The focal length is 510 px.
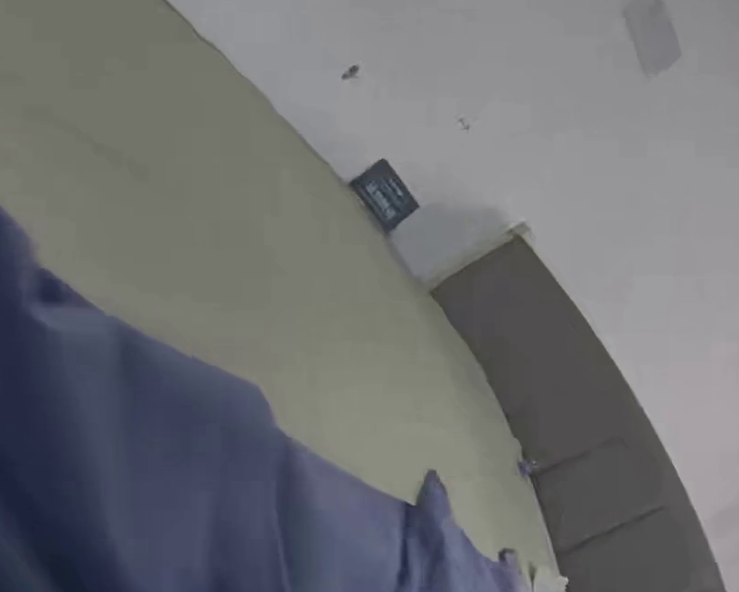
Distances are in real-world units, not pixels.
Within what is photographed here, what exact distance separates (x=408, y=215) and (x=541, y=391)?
573mm

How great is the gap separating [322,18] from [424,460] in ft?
3.116

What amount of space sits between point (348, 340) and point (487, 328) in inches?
34.09

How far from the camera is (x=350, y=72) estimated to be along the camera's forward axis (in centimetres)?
111.5

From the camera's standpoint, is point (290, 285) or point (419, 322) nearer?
point (290, 285)

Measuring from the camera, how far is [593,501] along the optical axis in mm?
841

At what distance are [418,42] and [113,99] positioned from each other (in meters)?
0.983

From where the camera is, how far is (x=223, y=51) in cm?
99.9

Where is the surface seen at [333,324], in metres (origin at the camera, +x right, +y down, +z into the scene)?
(-0.028, 0.022, 0.401)

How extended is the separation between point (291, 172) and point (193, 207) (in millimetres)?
376

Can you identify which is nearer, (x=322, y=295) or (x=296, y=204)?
(x=322, y=295)

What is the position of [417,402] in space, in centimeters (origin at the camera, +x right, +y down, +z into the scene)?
(5.0, 10.4, 51.5)

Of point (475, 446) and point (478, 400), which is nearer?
point (475, 446)

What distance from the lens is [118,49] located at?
0.369 metres

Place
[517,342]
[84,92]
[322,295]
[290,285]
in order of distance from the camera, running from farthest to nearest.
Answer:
[517,342] → [322,295] → [290,285] → [84,92]

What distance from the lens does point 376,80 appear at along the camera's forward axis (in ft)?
3.752

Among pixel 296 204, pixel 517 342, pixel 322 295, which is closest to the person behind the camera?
pixel 322 295

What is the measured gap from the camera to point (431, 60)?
1145 millimetres

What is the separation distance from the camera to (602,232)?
60.86 inches

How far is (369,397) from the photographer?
0.378 m

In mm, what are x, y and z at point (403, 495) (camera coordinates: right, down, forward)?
(28, 132, 334)

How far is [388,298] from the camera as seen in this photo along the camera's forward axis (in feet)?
2.257

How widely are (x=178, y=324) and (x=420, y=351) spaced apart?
50.6 cm
